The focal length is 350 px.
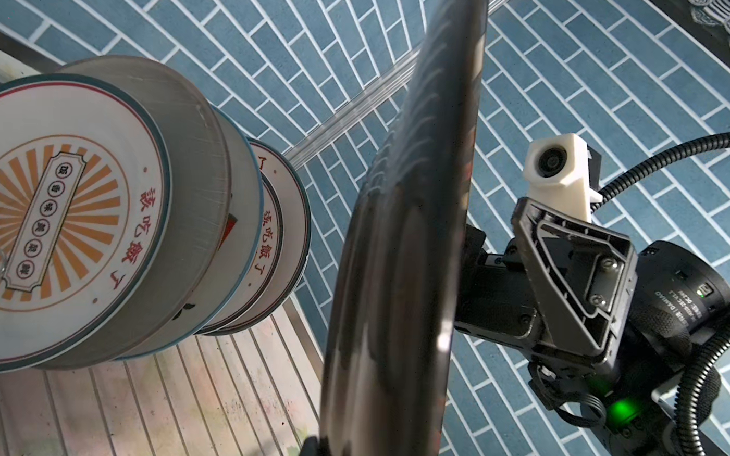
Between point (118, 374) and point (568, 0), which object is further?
point (568, 0)

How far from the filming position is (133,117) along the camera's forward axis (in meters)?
0.224

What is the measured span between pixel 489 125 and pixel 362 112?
272mm

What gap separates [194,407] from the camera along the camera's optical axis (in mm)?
346

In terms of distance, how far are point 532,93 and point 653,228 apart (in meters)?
0.307

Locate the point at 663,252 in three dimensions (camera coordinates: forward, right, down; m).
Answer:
(0.242, 0.193, 0.016)

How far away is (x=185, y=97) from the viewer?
0.233m

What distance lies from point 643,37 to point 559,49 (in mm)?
127

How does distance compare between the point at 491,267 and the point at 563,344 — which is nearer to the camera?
the point at 563,344

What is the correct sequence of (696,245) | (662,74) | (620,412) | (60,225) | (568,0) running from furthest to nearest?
(568,0) > (662,74) > (696,245) > (620,412) > (60,225)

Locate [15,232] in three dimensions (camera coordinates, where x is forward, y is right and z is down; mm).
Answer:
(207, -222, 3)

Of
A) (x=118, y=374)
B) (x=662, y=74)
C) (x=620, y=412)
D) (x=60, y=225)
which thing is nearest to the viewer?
(x=60, y=225)

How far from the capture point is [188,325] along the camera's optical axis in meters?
0.229

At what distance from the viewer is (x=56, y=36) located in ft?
1.382

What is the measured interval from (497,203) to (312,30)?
452 mm

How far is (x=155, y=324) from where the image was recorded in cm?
19.6

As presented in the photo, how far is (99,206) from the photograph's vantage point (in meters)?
0.215

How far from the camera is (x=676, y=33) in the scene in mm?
662

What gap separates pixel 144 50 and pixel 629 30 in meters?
0.820

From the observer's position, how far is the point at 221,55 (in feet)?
1.839

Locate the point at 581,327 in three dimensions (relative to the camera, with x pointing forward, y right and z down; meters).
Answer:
(0.164, 0.098, 0.043)

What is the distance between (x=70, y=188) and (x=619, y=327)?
0.323 meters

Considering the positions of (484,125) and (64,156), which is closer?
(64,156)
